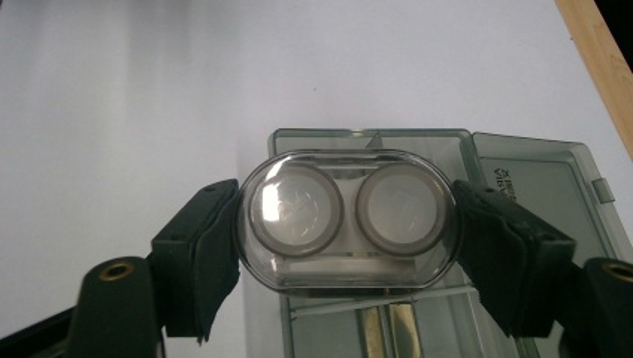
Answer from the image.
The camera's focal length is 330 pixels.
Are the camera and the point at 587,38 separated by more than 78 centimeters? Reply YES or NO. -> NO
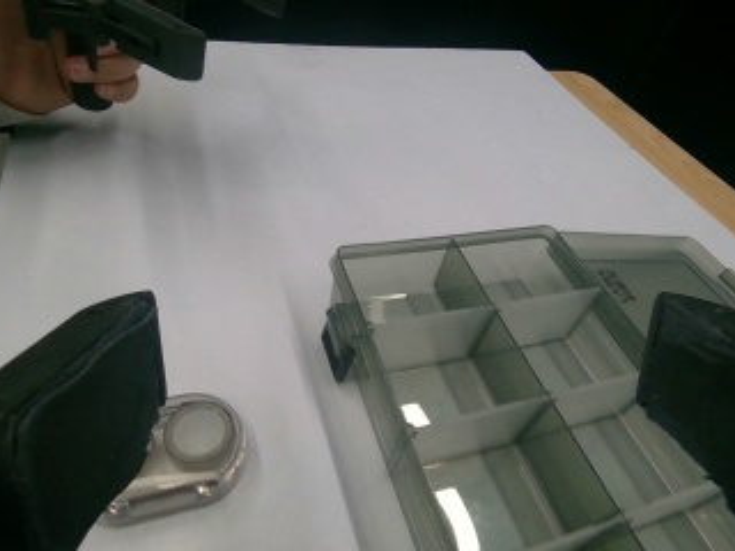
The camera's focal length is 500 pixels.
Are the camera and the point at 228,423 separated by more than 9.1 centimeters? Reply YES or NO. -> YES
